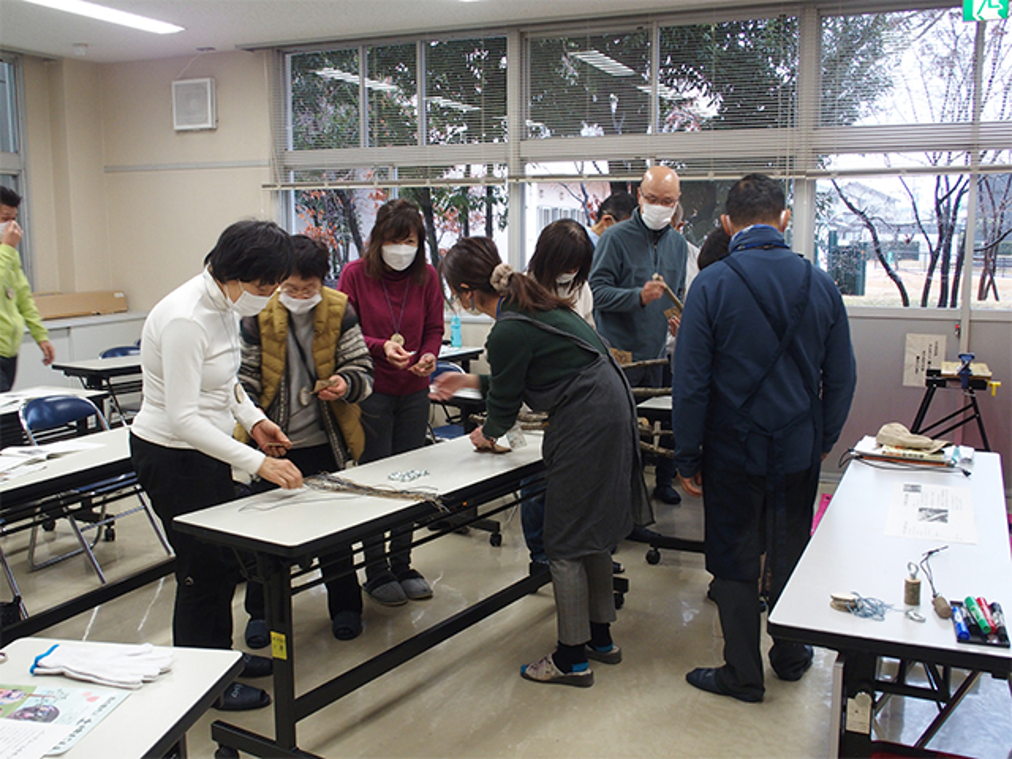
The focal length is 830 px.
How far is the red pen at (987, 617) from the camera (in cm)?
161.4
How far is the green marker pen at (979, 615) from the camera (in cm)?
159.4
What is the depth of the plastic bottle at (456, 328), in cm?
618.0
